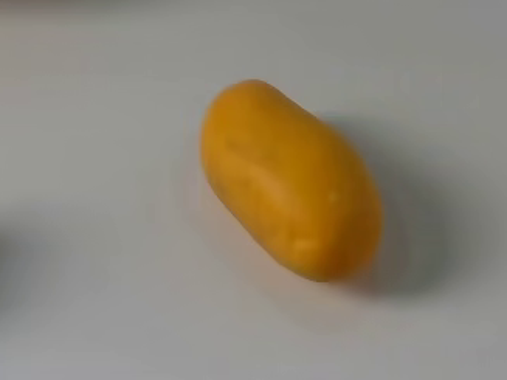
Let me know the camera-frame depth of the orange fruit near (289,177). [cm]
41.1 centimeters.

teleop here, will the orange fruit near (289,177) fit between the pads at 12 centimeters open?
Yes.

